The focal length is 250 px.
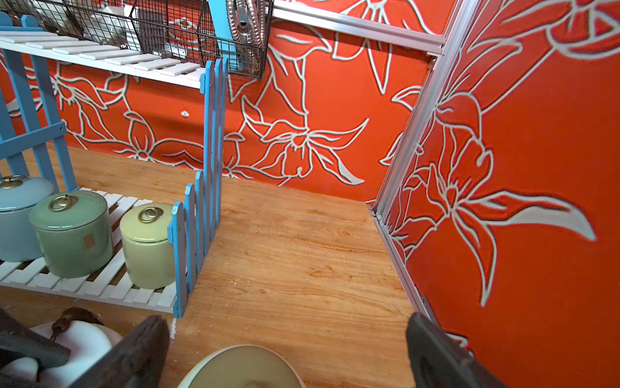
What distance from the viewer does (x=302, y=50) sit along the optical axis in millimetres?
566

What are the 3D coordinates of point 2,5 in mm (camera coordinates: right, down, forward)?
(-557, -317, 380)

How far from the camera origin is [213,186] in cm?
41.2

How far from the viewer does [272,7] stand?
1.535ft

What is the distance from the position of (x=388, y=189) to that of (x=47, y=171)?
0.746 m

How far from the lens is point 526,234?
367mm

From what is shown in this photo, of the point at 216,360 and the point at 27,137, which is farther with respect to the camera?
the point at 27,137

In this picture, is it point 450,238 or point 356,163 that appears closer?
point 450,238

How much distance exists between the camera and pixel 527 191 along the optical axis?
1.224 ft

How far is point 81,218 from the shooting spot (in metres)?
0.289

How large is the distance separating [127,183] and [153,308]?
0.342 meters

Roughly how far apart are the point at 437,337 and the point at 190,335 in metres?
0.334

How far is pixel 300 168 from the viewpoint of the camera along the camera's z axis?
70.2cm

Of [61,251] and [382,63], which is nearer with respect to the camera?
[61,251]

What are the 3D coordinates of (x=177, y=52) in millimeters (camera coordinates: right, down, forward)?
(-277, -275, 481)

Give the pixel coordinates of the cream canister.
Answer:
[229,377]

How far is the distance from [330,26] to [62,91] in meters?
0.695

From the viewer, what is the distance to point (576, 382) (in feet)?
0.973
